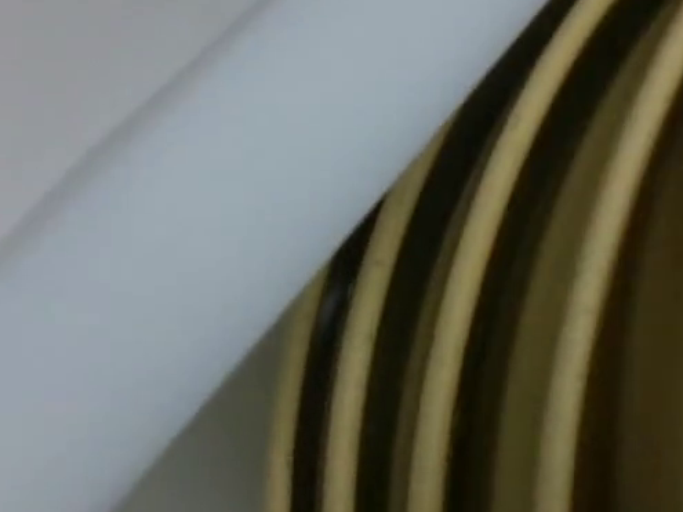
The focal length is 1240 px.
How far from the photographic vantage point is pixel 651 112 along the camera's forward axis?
0.403ft

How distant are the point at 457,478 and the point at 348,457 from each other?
0.57 inches

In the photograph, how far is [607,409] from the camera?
0.120 meters

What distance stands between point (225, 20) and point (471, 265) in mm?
169

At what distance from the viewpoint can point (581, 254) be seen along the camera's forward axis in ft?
0.400

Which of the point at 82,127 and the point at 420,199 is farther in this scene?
the point at 82,127

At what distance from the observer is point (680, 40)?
12.5cm

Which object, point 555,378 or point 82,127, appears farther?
point 82,127

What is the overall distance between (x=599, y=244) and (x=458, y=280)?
0.017 meters

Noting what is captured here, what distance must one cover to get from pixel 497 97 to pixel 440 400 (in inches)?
1.51

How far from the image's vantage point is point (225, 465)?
0.847 ft

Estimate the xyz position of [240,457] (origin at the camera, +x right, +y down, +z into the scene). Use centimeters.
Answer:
(-2.1, 4.2, 26.0)

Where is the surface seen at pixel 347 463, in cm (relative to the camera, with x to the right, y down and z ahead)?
(0.1, 2.3, 13.9)

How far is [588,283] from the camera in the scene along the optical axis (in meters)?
0.119

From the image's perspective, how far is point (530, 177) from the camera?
0.136 meters

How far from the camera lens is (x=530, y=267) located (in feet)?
0.433

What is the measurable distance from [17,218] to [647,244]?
0.162 m

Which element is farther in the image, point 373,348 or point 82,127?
point 82,127

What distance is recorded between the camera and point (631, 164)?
0.398 feet

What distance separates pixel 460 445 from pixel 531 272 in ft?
0.065

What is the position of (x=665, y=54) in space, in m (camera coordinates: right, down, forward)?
(0.032, -0.020, 0.125)
